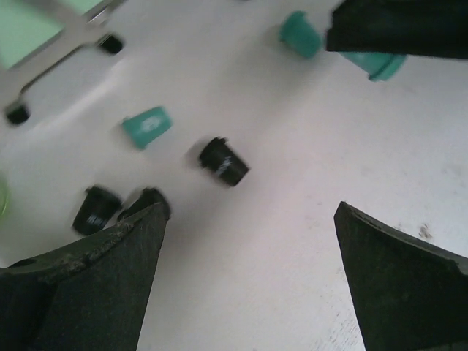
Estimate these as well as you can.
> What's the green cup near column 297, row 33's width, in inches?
About 1.2 inches.
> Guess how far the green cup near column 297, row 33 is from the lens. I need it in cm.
Depth: 29.2 centimeters.
